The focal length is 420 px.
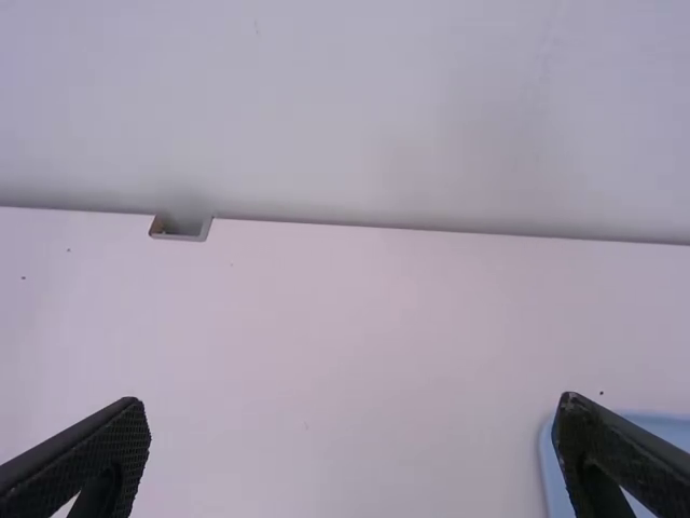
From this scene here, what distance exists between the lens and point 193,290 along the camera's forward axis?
1.362 feet

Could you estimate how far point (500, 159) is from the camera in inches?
15.31

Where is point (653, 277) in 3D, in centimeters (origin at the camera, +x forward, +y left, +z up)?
(41.8, -30.7, -1.4)

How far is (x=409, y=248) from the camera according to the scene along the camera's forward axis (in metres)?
0.441

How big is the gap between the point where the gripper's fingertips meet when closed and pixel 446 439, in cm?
27.6

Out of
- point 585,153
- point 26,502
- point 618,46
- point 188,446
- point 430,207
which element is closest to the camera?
point 26,502

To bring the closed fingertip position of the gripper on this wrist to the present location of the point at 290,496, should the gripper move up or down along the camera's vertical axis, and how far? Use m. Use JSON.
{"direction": "down", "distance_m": 0.141}

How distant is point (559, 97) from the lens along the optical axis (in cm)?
33.3

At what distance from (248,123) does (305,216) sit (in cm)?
12.8

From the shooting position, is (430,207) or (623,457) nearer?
(623,457)

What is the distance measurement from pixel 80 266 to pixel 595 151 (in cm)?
51.0

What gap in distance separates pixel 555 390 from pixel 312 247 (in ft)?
0.859

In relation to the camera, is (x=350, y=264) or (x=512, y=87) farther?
(x=350, y=264)

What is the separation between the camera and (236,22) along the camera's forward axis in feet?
1.008

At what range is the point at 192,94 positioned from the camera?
363 millimetres

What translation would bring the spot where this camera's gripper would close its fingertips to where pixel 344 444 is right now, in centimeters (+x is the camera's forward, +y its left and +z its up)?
(24.1, 0.2, -10.9)

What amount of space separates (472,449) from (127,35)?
421 millimetres

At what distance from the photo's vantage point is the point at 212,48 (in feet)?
1.069

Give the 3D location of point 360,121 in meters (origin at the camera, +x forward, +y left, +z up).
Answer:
(0.370, -0.012, 0.125)

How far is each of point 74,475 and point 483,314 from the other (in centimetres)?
37.1

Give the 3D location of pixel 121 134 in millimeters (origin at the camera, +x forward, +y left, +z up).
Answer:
(408, 219, 126)

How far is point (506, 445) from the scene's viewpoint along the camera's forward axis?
0.334m

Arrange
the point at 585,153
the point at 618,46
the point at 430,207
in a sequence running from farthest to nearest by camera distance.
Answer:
the point at 430,207
the point at 585,153
the point at 618,46

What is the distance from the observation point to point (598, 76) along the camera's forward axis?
31.4 centimetres

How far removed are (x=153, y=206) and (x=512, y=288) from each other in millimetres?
405

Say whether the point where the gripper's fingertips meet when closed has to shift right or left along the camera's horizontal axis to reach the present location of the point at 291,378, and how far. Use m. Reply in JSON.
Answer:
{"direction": "left", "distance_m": 0.048}
